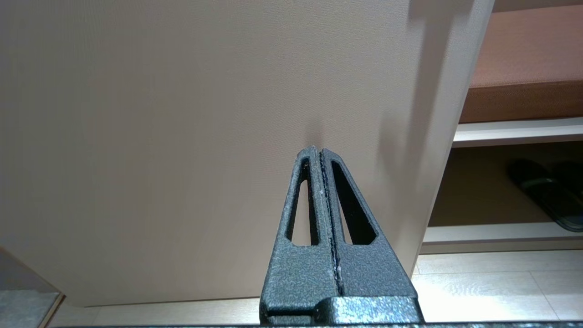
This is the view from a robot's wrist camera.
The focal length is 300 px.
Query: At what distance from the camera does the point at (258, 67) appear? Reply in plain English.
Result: 40.4 cm or so.
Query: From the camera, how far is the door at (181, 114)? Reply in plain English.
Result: About 45.2 cm from the camera.
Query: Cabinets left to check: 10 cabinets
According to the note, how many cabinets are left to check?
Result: 10 cabinets
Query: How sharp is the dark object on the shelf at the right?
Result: Somewhat blurry and dim
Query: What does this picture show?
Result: A dark gripper with its fingers together points toward a plain beige panel, with open shelves to the right and a light floor below.
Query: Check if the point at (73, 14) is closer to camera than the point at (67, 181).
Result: Yep.
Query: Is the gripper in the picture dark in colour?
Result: Yes, the gripper is dark.
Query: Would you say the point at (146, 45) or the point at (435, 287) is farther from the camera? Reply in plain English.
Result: The more distant is the point at (435, 287).
